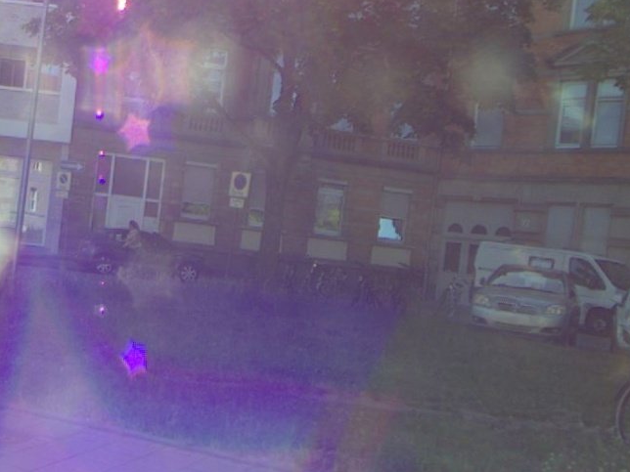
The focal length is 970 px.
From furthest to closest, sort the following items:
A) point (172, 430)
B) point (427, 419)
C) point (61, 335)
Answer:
point (61, 335) > point (427, 419) > point (172, 430)

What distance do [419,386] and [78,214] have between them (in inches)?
895

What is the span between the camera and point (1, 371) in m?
7.56

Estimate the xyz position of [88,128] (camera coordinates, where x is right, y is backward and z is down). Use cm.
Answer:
(-747, -3146, -346)

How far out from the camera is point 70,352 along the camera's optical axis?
9779 mm

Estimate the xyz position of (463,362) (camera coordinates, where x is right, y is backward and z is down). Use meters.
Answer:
(1.89, -13.58, 1.63)

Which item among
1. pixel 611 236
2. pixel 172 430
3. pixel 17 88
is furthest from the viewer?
pixel 17 88

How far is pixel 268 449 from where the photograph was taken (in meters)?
6.76

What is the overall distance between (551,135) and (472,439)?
86.9 feet

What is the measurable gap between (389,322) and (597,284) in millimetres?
10431

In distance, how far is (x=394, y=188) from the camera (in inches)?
1403

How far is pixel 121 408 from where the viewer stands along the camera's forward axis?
7012 millimetres

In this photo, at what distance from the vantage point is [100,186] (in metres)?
32.1

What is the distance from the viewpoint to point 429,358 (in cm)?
1396

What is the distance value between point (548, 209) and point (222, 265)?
415 inches

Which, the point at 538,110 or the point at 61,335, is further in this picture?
the point at 538,110

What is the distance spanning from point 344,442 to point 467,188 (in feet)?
94.2

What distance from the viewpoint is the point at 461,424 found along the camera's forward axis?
8507mm

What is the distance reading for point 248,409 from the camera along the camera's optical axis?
25.8 ft

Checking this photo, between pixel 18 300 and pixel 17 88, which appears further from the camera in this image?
pixel 17 88

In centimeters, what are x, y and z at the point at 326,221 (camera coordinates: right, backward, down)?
(28, -3543, -48)

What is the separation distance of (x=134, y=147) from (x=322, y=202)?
23.1 ft
